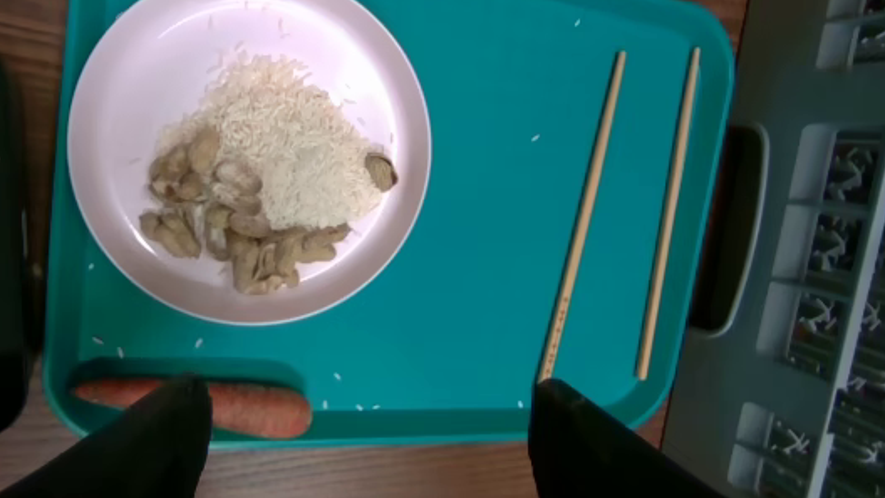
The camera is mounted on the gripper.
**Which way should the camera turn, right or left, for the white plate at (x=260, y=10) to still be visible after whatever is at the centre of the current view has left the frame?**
left

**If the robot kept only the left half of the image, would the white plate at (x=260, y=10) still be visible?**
yes

